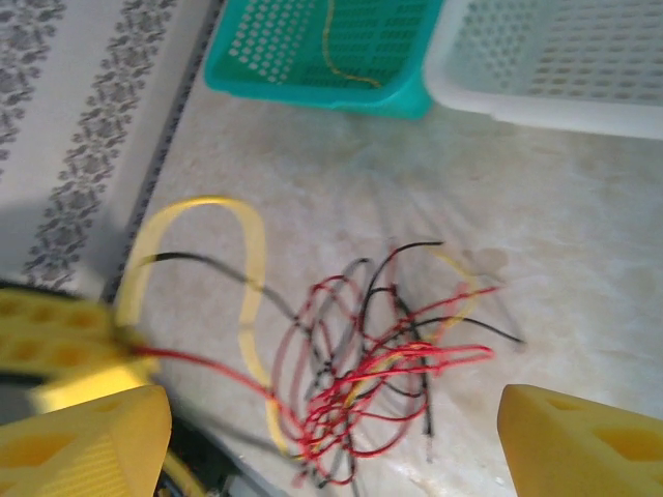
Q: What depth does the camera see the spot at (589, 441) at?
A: 6.6 centimetres
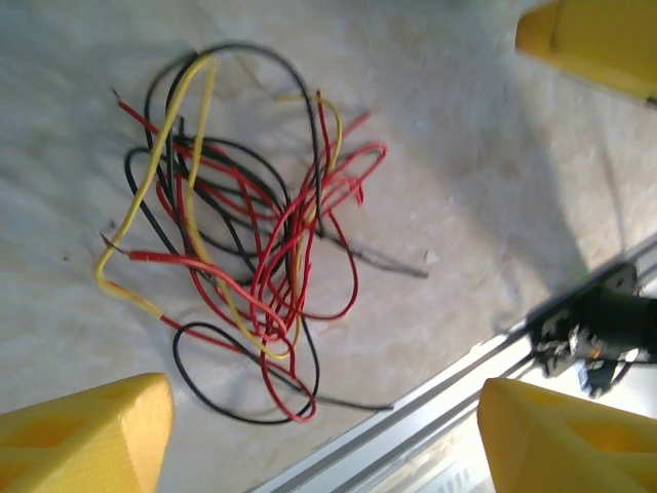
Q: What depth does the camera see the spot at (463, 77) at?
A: 36.8 centimetres
